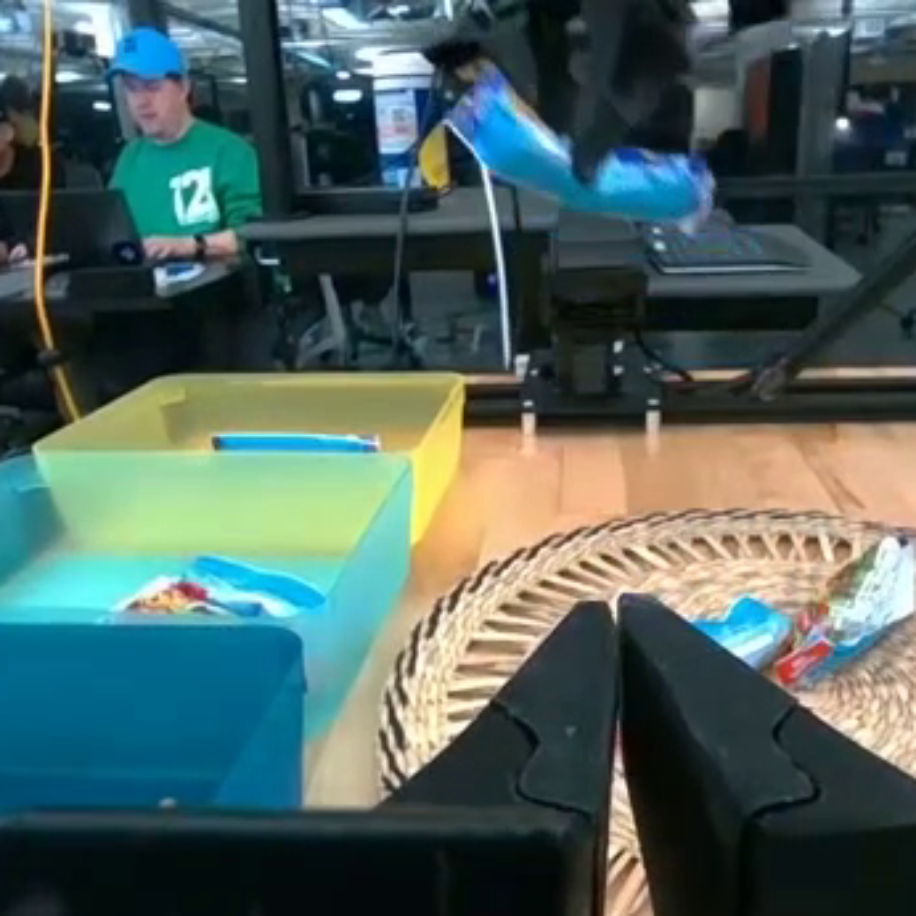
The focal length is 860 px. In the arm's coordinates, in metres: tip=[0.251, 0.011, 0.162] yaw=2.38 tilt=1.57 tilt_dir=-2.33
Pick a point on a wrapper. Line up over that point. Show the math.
Wrapper: pixel (867, 604)
Spot straight below the gripper: below the picture
Offset right in the picture ≈ 0.149 m
Offset up in the picture ≈ 0.264 m
Picture right, in the arm's axes = (cos(yaw), sin(yaw)) = (cos(2.38), sin(2.38)) = (-0.724, 0.690)
Picture up, in the arm's axes = (-sin(yaw), cos(yaw)) = (-0.690, -0.724)
Move = offset right × picture right + offset up × picture up = 0.149 × (-0.724, 0.690) + 0.264 × (-0.690, -0.724) = (-0.290, -0.088) m
Goal = tip + move = (0.251, 0.011) + (-0.290, -0.088) = (-0.039, -0.077) m
Distance to move = √((-0.290)² + (-0.088)²) = 0.303 m
Already lined up (within 0.02 m)? 0.303 ≥ 0.02, so no
